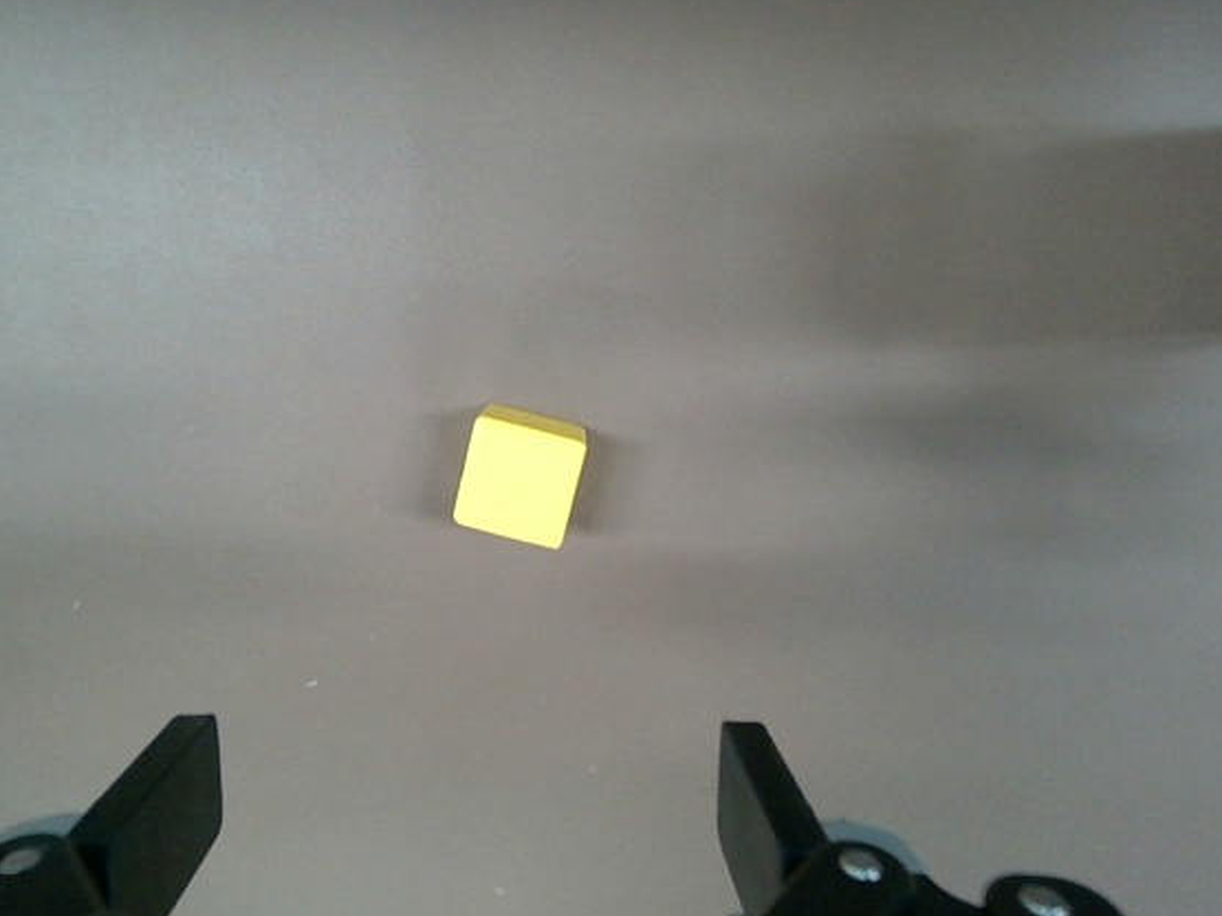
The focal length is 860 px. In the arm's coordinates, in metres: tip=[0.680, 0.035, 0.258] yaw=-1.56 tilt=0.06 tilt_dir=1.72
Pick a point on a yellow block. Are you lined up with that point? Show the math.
Yellow block: pixel (525, 456)
Spot straight below the gripper: (534, 507)
Gap right in the picture ≈ -0.004 m
Gap up in the picture ≈ 0.023 m
Picture right, in the arm's axes = (cos(yaw), sin(yaw)) = (cos(-1.56), sin(-1.56)) = (0.011, -1.000)
Picture up, in the arm's axes = (-sin(yaw), cos(yaw)) = (1.000, 0.011)
Move = gap right × picture right + gap up × picture up = -0.004 × (0.011, -1.000) + 0.023 × (1.000, 0.011) = (0.023, 0.004) m
Target = tip + move = (0.680, 0.035) + (0.023, 0.004) = (0.703, 0.039) m
Distance to move = √(0.023² + 0.004²) = 0.023 m
Lined up (within 0.02 m)? 0.023 ≥ 0.02, so no
